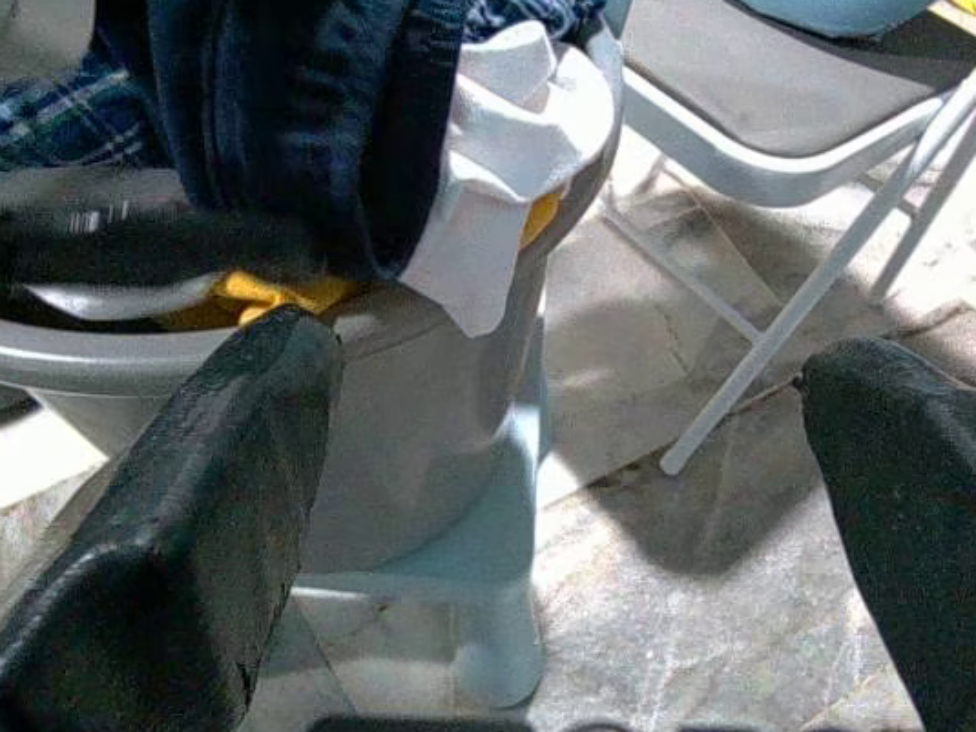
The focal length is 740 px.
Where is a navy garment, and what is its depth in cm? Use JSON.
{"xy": [296, 84], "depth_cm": 18.0}
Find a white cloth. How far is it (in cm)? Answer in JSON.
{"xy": [531, 112], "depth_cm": 23.1}
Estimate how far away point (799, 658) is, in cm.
73.5
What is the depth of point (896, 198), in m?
0.66
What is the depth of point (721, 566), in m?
0.79
